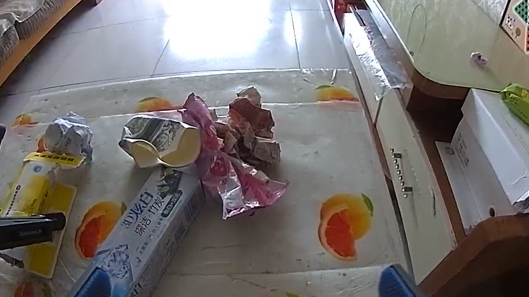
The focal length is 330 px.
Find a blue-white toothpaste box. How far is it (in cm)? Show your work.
Position in the image: (141, 244)
Endpoints: (115, 225), (171, 258)
Span in the image = √((171 - 115)² + (258 - 225)²) = 65 px
True span ≈ 5.5 cm
Depth = focal length · true span / span in the image = 330 · 5.5 / 65 = 27.9 cm
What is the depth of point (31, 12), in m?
1.237
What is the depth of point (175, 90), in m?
0.439
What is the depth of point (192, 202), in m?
0.290
